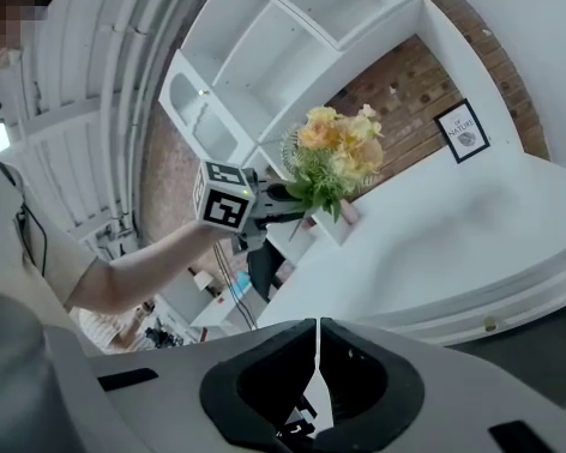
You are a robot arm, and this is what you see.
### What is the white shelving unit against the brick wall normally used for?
It is normally used for storing or displaying items.

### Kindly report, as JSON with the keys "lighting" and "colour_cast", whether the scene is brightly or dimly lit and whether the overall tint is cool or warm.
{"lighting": "brightly lit", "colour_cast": "cool"}

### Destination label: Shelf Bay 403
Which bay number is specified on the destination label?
The destination label specifies bay number 403.

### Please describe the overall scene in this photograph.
The photograph shows a tilted, wide-angle view of an indoor room with brick walls, white shelving and a broad white surface. A person's arm extends from the left, with a device bearing black-and-white square markers near the hand, beside yellow and peach flowers. Dark gripper fingers are visible at the bottom, and a small framed print stands against the wall.

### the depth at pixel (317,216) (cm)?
67

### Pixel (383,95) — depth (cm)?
57

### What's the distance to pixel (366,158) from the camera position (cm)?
20

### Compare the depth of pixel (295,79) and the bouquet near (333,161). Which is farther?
pixel (295,79)

